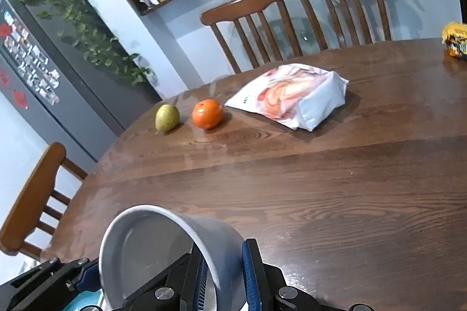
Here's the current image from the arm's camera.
the pear physical width (mm) = 57
camera depth of the pear (mm) = 530
